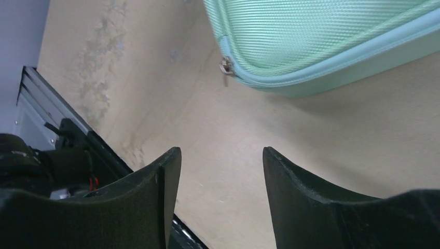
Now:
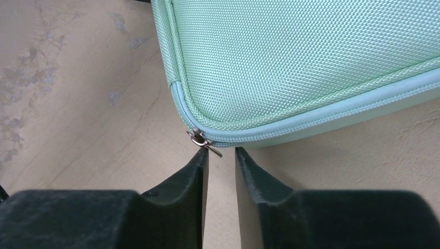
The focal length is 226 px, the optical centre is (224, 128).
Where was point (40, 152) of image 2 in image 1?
[123, 108]
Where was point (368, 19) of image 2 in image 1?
out of view
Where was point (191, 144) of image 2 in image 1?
[248, 91]
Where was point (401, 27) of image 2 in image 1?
out of view
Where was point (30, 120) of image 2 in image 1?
[111, 83]
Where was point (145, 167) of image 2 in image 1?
[207, 115]
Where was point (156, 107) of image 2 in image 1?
[212, 58]
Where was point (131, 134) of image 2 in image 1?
[193, 86]
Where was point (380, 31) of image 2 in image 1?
out of view
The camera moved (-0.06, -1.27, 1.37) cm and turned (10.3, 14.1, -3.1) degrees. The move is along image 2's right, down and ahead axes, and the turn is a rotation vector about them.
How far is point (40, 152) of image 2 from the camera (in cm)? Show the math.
Same point in image 1: (123, 108)
Lens distortion: small
Without the rotation = (123, 108) rotated by (-10.3, -14.1, 3.1) degrees = (47, 141)
Shift in y = 141 - 152 = -11 px
Pixels from centre = 141 - 128 = 13 px
Depth = (focal length × move down - pixels from centre × move ahead) / shift = (226 × (-1.27) - 13 × 1.37) / (-11) = (-287.02 - 17.81) / (-11) = -304.83 / (-11) = 27.7 cm
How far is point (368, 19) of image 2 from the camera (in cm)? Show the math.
Same point in image 1: out of view, so can't triangulate
Estimated depth ≈ 11.0 cm
